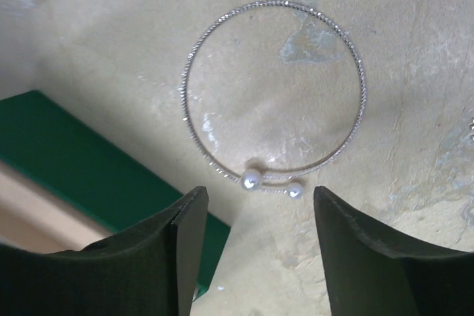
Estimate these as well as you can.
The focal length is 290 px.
1. Compute the distance from the fingertips to the green jewelry box near column 33, row 136.
A. 459 millimetres
B. 256 millimetres
C. 143 millimetres
C
2. how far sideways is the white pearl near column 251, row 178 from the tool tip
6 millimetres left.
3. From the fingertips, how far forward (along the gripper axis) is the white pearl near column 251, row 178?
A. 16 millimetres
B. 90 millimetres
C. 51 millimetres
D. 29 millimetres
D
